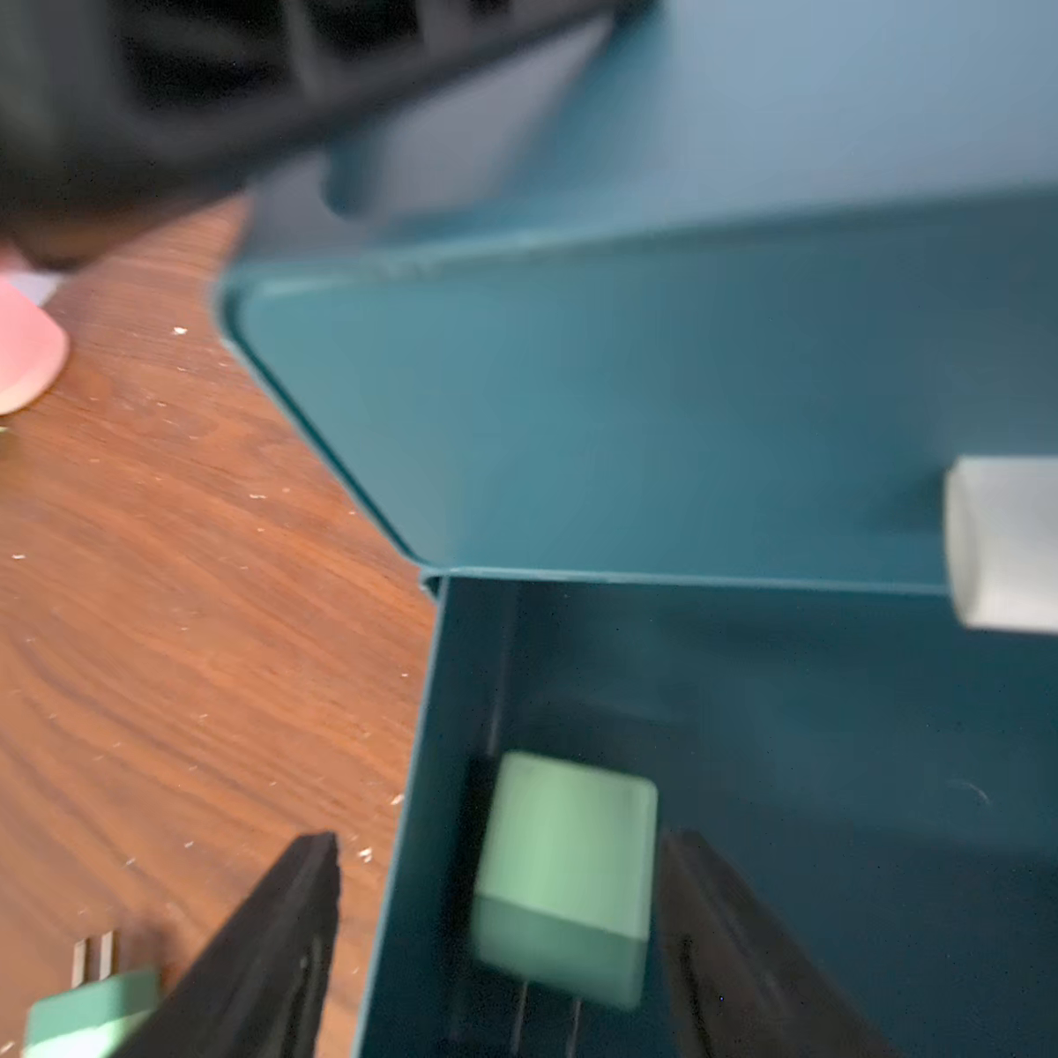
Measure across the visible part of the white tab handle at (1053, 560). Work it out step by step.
Physical size ≈ 2.0 cm
Opposite edges: (1052, 457), (1054, 635)
Size in the image = √((1054 - 1052)² + (635 - 457)²) = 178 px
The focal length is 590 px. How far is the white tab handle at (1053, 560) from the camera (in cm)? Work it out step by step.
Distance = focal length · physical size / size in the image = 590 · 2.0 / 178 = 6.6 cm
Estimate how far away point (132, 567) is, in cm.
35.2
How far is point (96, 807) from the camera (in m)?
0.29
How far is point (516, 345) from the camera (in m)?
0.07
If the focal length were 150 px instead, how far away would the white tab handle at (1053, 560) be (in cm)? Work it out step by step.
Distance = focal length · physical size / size in the image = 150 · 2.0 / 178 = 1.7 cm
